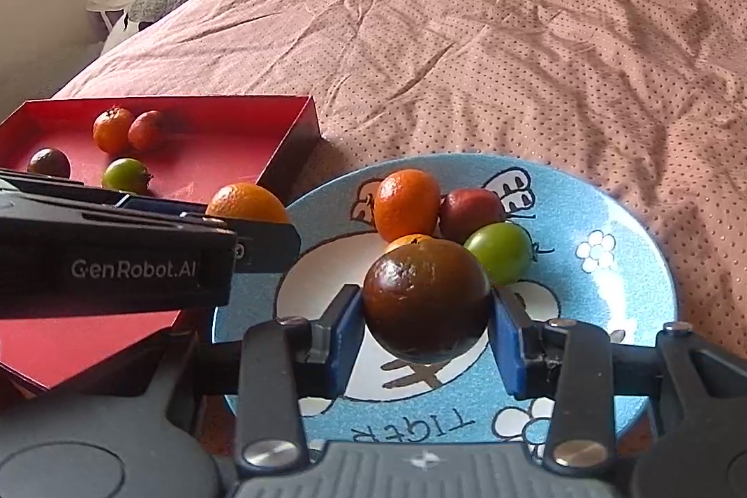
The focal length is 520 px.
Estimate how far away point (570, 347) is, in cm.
8.8
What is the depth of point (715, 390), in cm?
7.4
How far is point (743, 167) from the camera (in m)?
0.276
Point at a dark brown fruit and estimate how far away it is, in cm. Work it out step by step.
Position in the image: (426, 294)
Edges: (412, 242), (442, 361)
Size in the image = √((442 - 412)² + (361 - 242)²) = 123 px
Actual size ≈ 3.2 cm
Distance = focal length × actual size / size in the image = 520 × 3.2 / 123 = 13.5 cm
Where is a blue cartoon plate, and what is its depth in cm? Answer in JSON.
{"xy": [596, 269], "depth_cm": 24.2}
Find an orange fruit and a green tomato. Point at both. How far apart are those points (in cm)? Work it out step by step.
Orange fruit: at (406, 200), depth ≈ 25.9 cm
Green tomato: at (503, 250), depth ≈ 23.7 cm
Offset across the image ≈ 5.0 cm
Depth offset = 25.9 - 23.7 = 2.2 cm
Total distance = √(offset across the image² + depth offset²) = √(5.0² + 2.2²) = 5.5 cm
